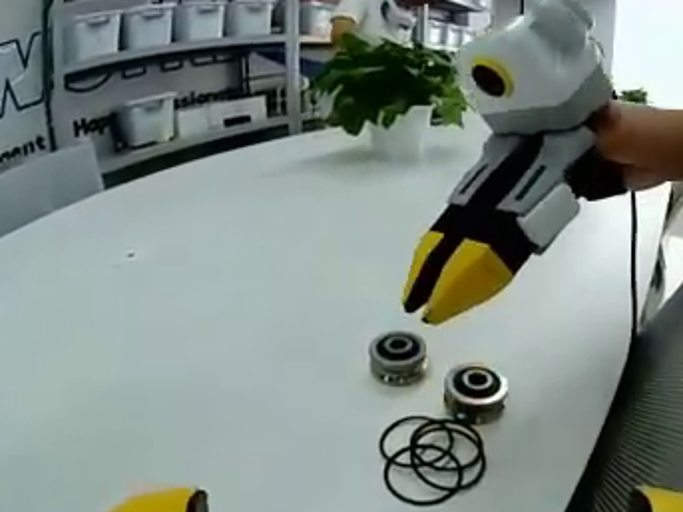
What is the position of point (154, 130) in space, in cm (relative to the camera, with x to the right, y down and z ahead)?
(-112.0, -73.8, 222.8)

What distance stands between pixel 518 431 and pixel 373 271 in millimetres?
248

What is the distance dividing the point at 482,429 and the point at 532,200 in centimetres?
14.4

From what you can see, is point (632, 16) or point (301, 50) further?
point (632, 16)

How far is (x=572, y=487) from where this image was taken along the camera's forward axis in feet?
0.599

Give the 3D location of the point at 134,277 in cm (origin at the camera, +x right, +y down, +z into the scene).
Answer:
(-26.9, 2.0, 49.6)

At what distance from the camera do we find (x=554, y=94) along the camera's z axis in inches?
7.39

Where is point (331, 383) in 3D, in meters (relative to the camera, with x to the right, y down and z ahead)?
(-0.009, 0.090, 0.293)

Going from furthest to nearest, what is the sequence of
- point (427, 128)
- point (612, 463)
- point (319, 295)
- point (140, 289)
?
1. point (427, 128)
2. point (140, 289)
3. point (319, 295)
4. point (612, 463)

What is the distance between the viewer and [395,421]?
0.252 m

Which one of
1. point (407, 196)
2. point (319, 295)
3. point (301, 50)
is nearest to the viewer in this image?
point (319, 295)

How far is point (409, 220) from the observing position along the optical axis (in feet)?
1.904

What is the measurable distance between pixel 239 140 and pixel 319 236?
2.553 meters

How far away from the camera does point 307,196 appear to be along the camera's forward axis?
728 mm

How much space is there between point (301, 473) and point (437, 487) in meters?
0.079

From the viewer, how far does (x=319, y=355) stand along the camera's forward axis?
32.4cm

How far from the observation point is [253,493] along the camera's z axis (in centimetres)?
21.1

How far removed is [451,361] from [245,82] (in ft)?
9.828

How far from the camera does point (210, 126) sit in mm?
2506

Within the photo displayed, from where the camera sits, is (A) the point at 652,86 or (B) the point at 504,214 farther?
(A) the point at 652,86

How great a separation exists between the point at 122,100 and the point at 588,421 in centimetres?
290.5

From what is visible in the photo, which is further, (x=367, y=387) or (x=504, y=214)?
(x=367, y=387)

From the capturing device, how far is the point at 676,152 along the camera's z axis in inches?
8.02
